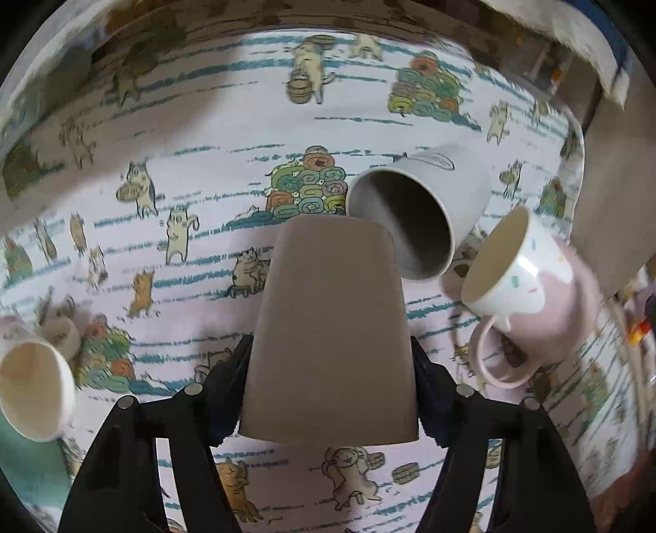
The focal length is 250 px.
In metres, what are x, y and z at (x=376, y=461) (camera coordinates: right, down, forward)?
(0.028, 0.105, 0.111)

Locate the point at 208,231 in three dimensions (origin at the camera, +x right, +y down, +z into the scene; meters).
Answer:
(-0.099, -0.035, 0.194)

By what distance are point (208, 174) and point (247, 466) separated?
0.205m

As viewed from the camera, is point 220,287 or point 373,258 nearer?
point 373,258

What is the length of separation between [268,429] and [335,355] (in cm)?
3.4

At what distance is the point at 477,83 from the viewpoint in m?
0.147

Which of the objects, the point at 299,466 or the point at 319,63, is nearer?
the point at 299,466

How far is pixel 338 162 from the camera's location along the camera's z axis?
19.8cm

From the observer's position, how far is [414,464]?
10.9cm

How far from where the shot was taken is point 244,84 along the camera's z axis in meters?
0.129

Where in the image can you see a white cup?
[35, 390]

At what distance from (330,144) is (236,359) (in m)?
0.170

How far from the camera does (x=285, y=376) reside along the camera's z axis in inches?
3.08

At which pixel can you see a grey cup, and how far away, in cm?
(414, 209), 20.7 cm

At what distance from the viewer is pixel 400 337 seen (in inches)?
3.52

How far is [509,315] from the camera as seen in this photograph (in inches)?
4.72

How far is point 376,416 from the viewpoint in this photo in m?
0.072

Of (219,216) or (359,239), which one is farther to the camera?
(219,216)

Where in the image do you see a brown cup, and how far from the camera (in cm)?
[330,328], 8.9 cm

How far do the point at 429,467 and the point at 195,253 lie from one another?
0.225 metres

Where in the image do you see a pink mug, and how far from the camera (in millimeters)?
[533,295], 105 millimeters

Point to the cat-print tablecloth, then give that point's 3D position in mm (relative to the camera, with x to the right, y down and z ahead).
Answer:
(197,123), at (-93, -108, 141)
